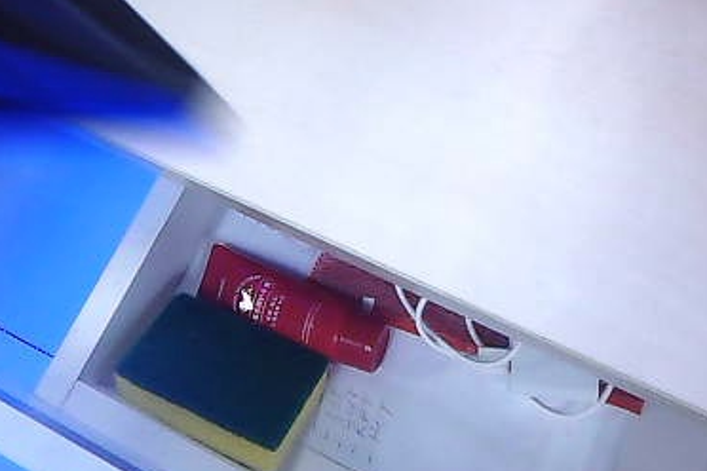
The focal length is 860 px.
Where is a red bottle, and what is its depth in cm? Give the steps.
Pixel: (274, 299)
Endpoints: (208, 266), (384, 350)
Size in the image = sqrt((384 - 208)^2 + (350 - 266)^2) = 195 px
Actual size ≈ 12.2 cm
Depth = focal length * actual size / size in the image = 860 * 12.2 / 195 = 53.8 cm
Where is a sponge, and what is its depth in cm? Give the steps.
Pixel: (213, 375)
Endpoints: (141, 339), (306, 421)
Size in the image = sqrt((306 - 141)^2 + (421 - 339)^2) = 184 px
Actual size ≈ 10.5 cm
Depth = focal length * actual size / size in the image = 860 * 10.5 / 184 = 49.1 cm
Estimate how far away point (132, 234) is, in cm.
50.0
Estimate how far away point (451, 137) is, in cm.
38.1
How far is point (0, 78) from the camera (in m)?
0.16
